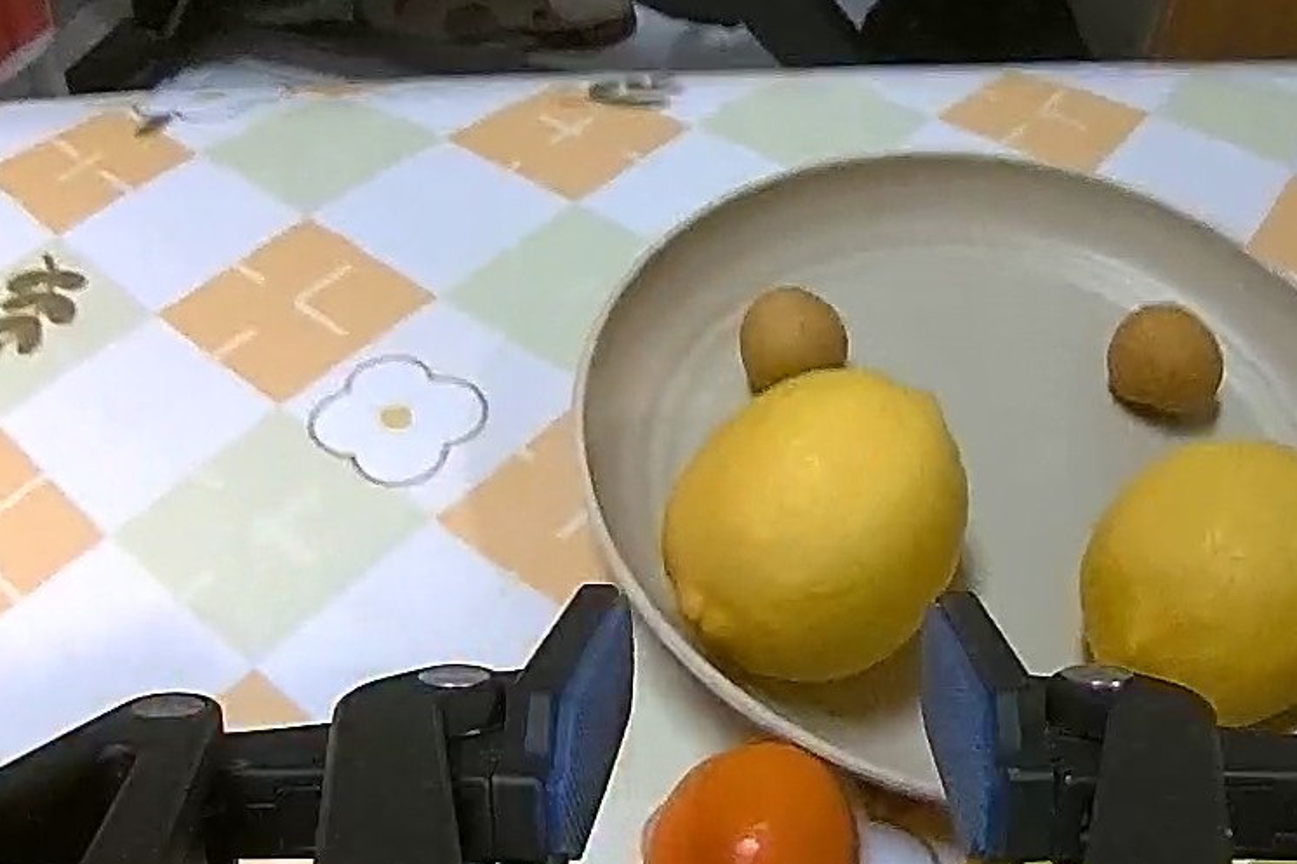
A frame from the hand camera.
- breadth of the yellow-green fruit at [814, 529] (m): 0.057
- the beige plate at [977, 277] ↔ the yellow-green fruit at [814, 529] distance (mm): 136
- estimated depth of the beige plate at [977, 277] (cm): 35.0
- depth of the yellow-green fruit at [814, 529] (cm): 23.2
